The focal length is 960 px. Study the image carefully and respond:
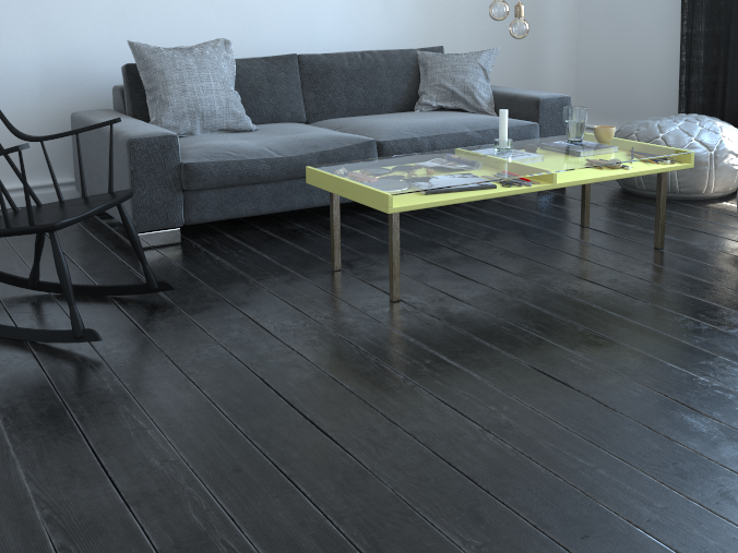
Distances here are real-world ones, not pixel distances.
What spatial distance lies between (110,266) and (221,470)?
177 centimetres

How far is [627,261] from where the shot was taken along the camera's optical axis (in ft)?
12.4

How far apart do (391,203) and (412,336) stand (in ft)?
1.45

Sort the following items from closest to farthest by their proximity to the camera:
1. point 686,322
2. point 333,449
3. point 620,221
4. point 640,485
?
1. point 640,485
2. point 333,449
3. point 686,322
4. point 620,221

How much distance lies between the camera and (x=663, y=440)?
2.37 m

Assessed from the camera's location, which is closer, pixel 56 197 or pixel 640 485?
pixel 640 485

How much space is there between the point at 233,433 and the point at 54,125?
2.95 metres

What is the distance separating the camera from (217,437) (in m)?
2.38

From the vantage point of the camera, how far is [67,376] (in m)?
2.74

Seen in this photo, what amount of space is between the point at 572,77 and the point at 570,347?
392 cm

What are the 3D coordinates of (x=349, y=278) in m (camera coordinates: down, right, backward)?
(0.01, -0.07, -3.60)

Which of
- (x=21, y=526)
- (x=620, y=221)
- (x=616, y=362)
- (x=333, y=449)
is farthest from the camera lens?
(x=620, y=221)

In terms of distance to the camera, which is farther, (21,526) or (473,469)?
(473,469)

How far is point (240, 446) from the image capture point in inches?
92.1

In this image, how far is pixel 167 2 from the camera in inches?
194

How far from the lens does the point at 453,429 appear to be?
2.43m

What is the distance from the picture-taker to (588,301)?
131 inches

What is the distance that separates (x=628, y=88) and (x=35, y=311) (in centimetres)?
415

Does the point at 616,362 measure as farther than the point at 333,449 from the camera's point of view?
Yes

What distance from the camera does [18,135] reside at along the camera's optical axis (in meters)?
3.30

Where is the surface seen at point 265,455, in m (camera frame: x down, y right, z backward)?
(0.42, -0.24, -2.30)

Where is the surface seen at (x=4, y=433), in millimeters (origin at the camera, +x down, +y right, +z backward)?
(392, -909, -2408)

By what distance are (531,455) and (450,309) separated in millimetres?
1019
